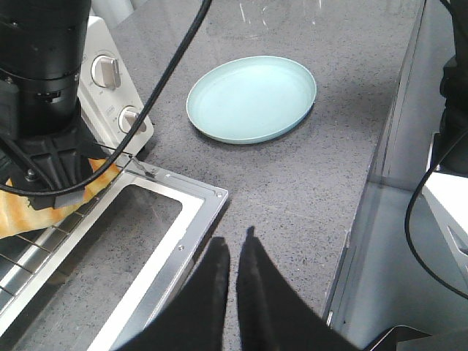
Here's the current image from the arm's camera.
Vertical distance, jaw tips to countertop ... 25.3 cm.
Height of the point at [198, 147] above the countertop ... 0.0 cm.
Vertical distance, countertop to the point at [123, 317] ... 3.1 cm.
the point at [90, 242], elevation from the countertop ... 0.0 cm.
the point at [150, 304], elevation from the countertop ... 3.1 cm.
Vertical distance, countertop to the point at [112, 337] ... 3.1 cm.
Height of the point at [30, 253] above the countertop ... 4.6 cm.
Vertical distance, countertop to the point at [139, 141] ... 3.9 cm.
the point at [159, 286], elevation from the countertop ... 3.1 cm.
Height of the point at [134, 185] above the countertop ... 3.4 cm.
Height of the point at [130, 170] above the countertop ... 3.8 cm.
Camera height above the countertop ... 36.0 cm.
